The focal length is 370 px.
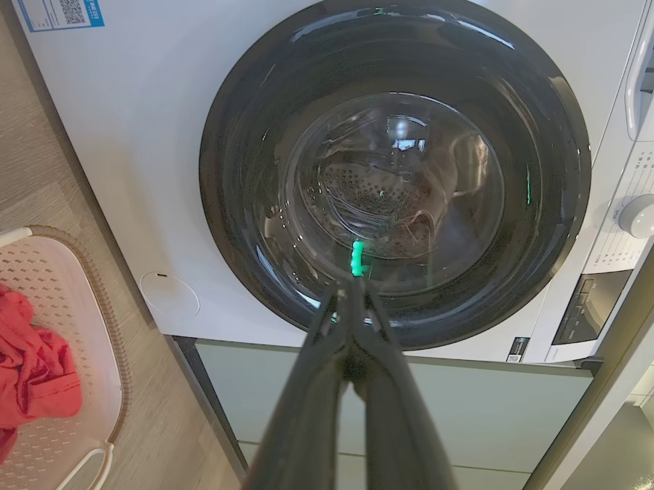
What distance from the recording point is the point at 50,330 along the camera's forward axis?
0.46m

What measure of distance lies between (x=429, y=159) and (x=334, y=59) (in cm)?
16.1

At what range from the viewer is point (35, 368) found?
43.9cm

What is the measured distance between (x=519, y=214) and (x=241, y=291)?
440 mm

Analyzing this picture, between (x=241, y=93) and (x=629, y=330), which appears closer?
(x=241, y=93)

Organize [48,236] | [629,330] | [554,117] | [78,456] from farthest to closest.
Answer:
1. [629,330]
2. [78,456]
3. [48,236]
4. [554,117]

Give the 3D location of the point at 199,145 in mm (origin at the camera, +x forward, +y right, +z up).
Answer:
(458, -155, 122)

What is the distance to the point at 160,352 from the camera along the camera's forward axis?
2.634ft

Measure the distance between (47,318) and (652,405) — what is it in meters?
1.72

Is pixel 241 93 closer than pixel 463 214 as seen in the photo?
Yes

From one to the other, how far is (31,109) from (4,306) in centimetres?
27.1

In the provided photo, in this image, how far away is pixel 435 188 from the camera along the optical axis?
465mm

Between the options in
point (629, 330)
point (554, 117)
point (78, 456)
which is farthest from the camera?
point (629, 330)

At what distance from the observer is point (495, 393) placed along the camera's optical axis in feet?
2.19

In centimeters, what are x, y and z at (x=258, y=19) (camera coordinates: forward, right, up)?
(38.8, -7.3, 24.0)

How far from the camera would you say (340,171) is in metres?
0.49

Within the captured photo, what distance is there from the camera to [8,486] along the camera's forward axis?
40.5cm

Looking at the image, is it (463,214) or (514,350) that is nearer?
(463,214)

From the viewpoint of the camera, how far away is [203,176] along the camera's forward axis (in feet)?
1.56

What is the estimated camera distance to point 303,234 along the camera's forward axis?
0.53 meters

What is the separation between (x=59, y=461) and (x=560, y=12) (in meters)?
0.72

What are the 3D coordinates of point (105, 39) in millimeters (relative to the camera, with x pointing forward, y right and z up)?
(441, -261, 243)

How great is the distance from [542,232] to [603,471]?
3.936ft
